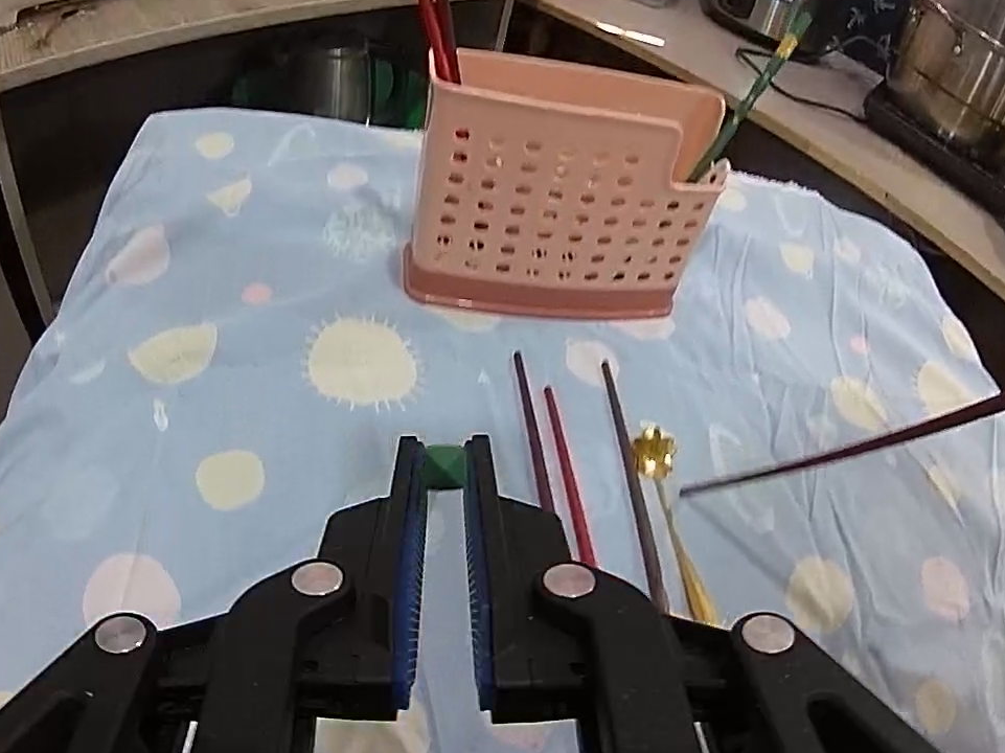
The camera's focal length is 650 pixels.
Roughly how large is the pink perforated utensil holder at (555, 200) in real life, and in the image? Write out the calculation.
True size: about 16.1 cm
Edges: (549, 316), (588, 66)
Size in pixels = sqrt((588 - 549)^2 + (316 - 66)^2) = 253 px
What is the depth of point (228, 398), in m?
0.324
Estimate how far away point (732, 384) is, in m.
0.389
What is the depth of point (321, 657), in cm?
6.4
